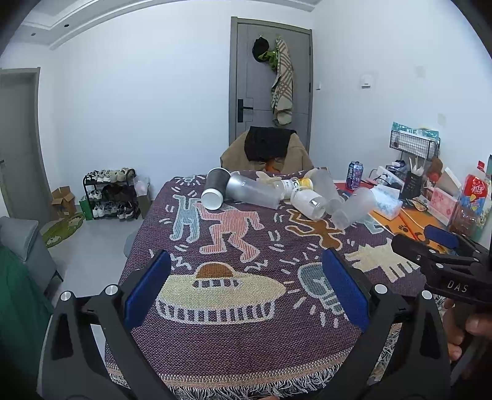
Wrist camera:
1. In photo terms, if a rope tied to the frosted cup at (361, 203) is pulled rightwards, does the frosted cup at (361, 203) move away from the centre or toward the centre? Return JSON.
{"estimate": "away from the centre"}
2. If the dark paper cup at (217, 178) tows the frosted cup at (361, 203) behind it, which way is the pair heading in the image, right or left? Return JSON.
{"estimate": "left"}
